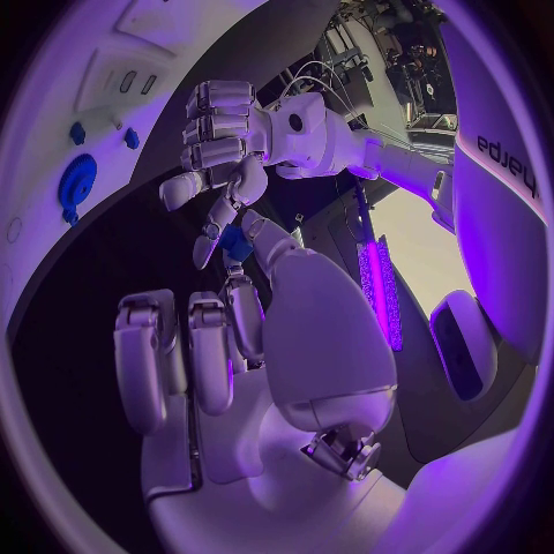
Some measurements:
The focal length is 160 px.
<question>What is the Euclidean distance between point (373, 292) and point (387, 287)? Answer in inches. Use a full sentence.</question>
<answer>Point (387, 287) lies at a distance from point (373, 292) of about 2.3 inches.</answer>
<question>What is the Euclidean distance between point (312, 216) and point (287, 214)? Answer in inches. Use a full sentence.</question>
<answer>Point (287, 214) lies at a distance from point (312, 216) of about 19.1 inches.</answer>
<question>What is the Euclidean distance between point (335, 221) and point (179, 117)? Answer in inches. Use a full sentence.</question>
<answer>Point (179, 117) lies at a distance from point (335, 221) of about 99.9 inches.</answer>
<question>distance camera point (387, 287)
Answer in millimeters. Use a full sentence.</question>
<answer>Point (387, 287) sits 500 millimeters from the camera.</answer>
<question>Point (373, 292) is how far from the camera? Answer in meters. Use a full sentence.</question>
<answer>The z-distance from the camera to point (373, 292) is 0.527 meters.</answer>
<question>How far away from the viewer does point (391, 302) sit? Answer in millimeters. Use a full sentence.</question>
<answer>Point (391, 302) lies at roughly 480 millimeters from the camera.</answer>
